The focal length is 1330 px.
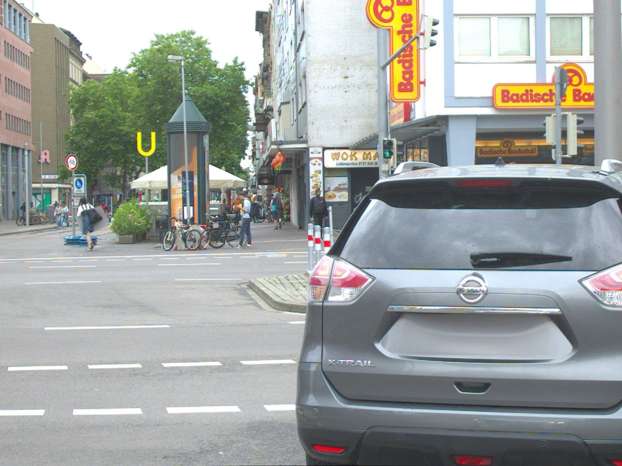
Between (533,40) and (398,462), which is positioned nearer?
(398,462)

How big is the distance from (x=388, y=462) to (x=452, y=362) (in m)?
0.52

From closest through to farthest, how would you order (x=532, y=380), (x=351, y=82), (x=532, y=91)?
(x=532, y=380), (x=532, y=91), (x=351, y=82)

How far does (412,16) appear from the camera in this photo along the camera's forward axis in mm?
40598

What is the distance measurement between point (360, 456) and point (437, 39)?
1151 inches

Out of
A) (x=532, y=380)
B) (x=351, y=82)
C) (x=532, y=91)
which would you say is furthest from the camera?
(x=351, y=82)

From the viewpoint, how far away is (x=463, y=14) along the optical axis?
38435 millimetres

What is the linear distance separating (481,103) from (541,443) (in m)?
33.8

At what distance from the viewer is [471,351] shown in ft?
17.7

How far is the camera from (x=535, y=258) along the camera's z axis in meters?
5.51

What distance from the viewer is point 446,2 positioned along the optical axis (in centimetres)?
3855

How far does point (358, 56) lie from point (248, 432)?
44629 millimetres

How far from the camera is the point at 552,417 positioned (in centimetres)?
529

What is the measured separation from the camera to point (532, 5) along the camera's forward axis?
38.6 metres

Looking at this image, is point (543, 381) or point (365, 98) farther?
point (365, 98)

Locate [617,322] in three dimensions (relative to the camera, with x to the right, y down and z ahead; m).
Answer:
(1.21, 0.35, 5.26)

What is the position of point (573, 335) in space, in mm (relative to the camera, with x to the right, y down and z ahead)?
(1045, 405, 5290)

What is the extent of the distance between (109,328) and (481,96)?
78.8 feet

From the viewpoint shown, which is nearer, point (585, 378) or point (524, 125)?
point (585, 378)

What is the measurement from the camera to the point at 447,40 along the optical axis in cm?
3851

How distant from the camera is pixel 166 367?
1232 centimetres

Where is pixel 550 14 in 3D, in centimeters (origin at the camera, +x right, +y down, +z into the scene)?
(695, -630, 3855)

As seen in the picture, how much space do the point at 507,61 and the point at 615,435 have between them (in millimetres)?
34196
